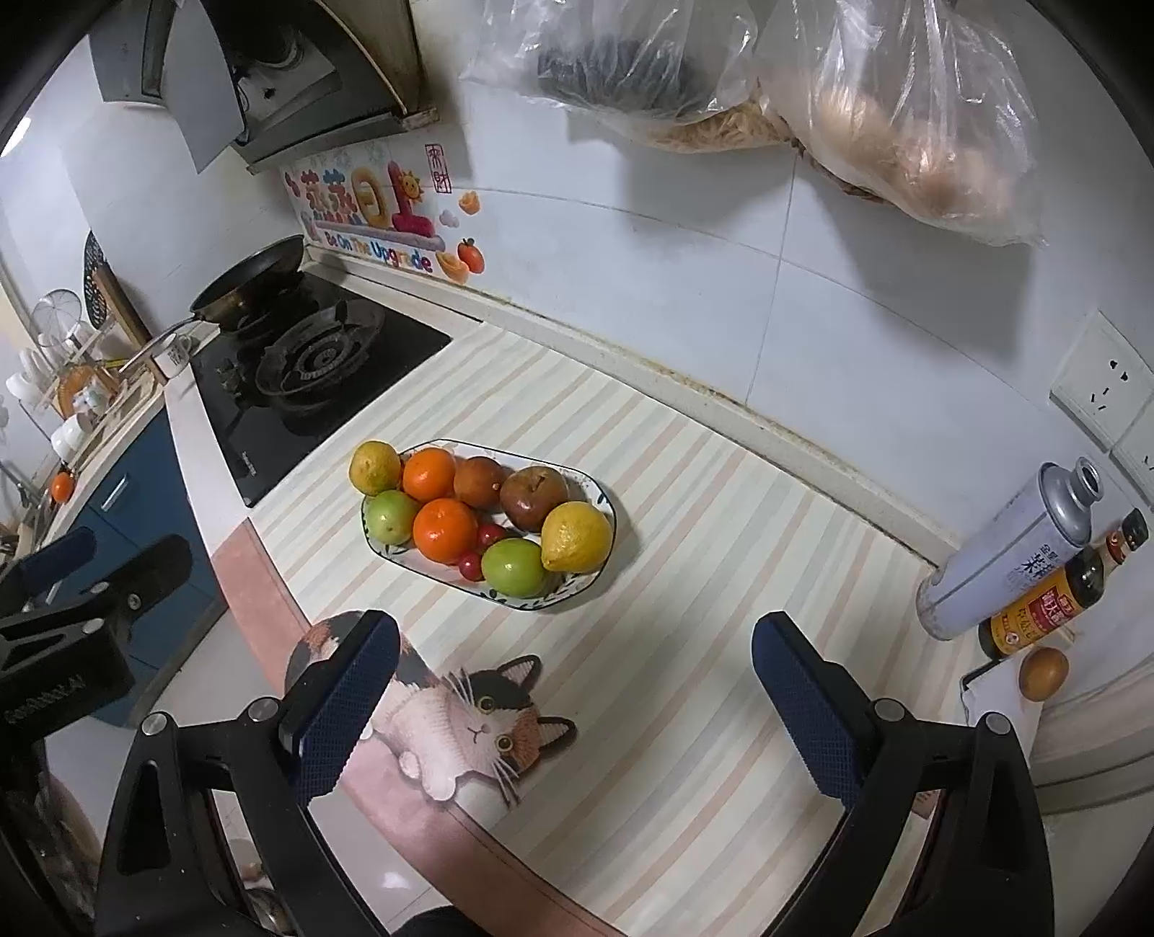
[request] How much is the width of the lemon @ (575, 535)? Answer in m. Round it.
[reply] 0.06
[request] What's the as-the-crow-flies distance from the lemon @ (575, 535) to the stove @ (282, 382)? Answer in m. Round it.
[reply] 0.57
[request] Please compare the lemon @ (575, 535) and the stove and say which is nearer to the camera.
[reply] lemon
